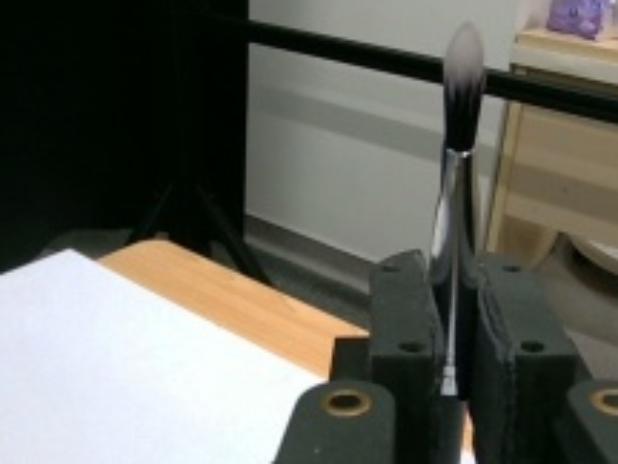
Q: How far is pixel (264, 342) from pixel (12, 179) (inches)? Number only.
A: 43.6
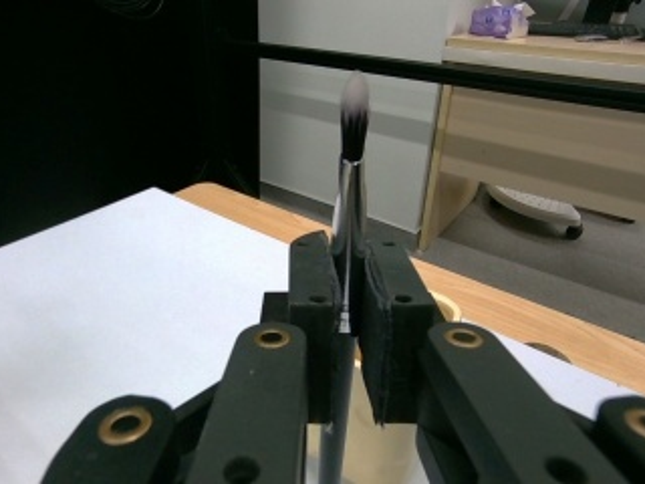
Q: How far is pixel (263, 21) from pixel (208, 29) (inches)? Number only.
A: 11.8
